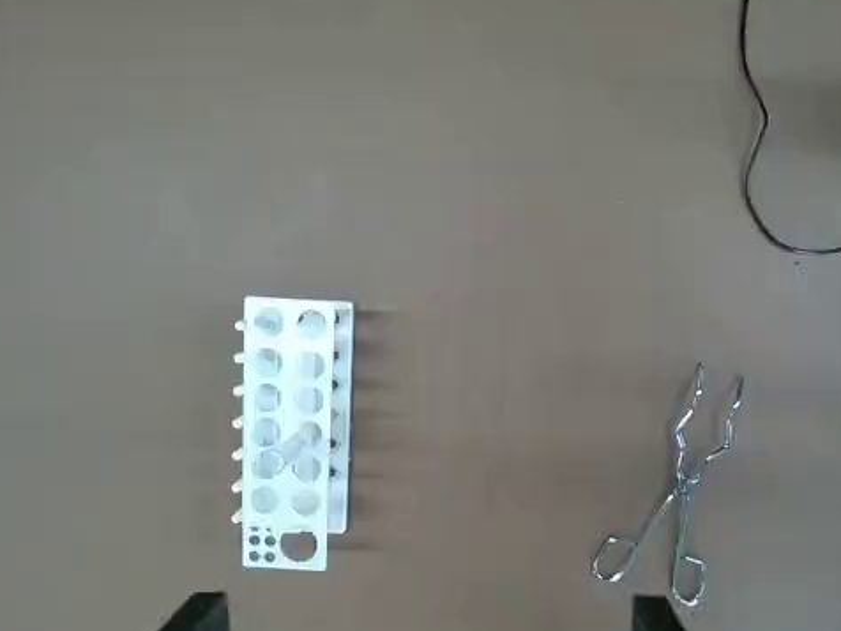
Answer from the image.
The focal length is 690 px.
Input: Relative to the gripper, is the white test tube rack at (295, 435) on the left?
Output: yes
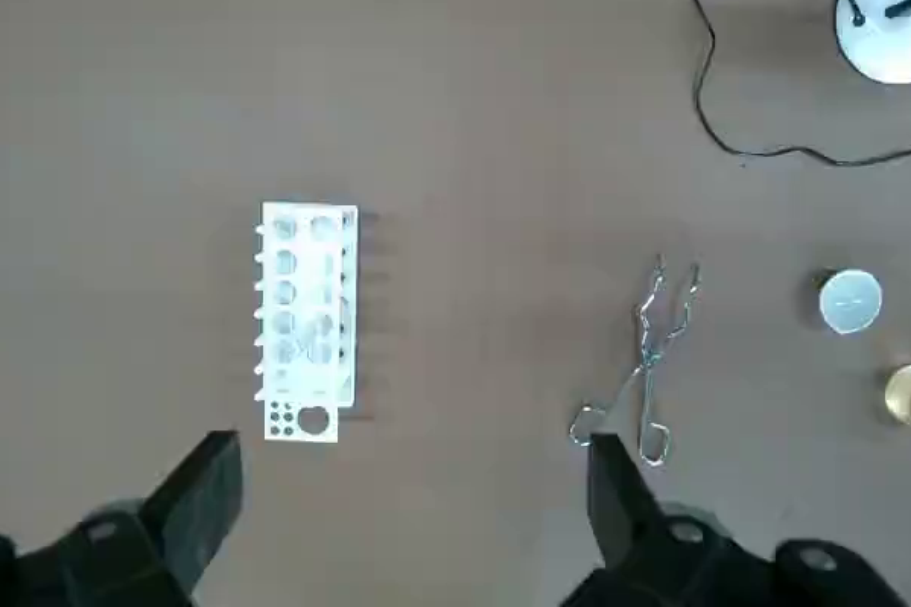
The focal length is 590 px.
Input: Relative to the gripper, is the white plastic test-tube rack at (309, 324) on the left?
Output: yes
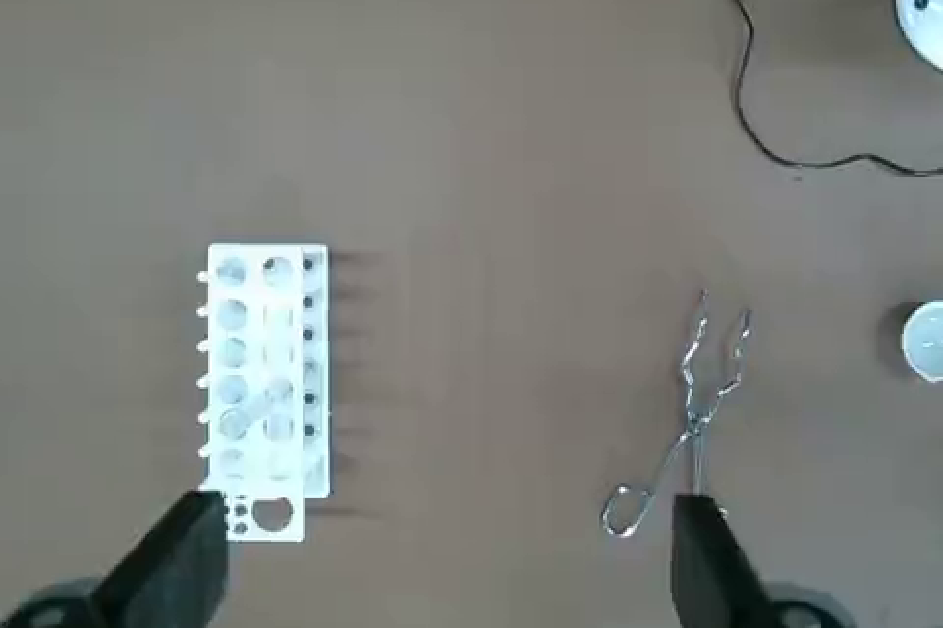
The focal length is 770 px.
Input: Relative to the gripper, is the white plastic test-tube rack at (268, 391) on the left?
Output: yes
